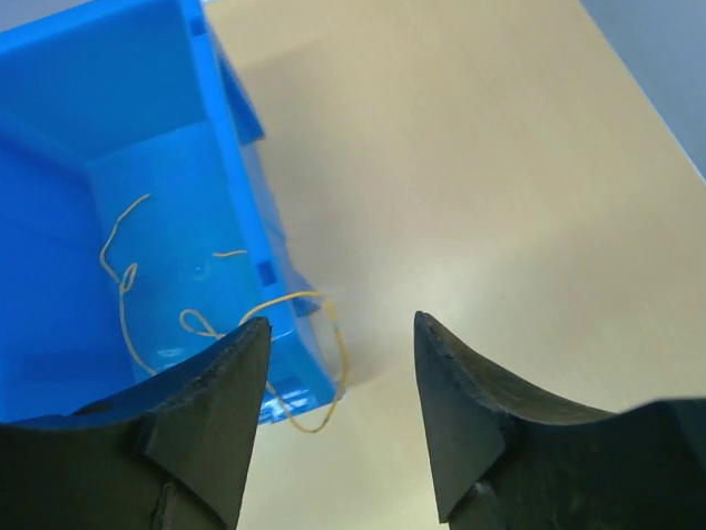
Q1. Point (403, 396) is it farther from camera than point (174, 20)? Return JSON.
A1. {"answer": true}

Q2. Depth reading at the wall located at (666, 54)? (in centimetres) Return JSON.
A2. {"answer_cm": 31.4}

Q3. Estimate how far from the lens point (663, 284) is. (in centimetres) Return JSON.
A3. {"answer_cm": 30.0}

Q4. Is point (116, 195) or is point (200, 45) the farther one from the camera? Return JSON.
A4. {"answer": "point (116, 195)"}

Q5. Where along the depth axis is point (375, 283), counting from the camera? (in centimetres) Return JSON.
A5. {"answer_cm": 31.1}

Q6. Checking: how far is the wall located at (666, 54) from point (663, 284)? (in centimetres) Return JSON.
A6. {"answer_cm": 16.8}

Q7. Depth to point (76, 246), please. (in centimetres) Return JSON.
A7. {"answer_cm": 29.6}

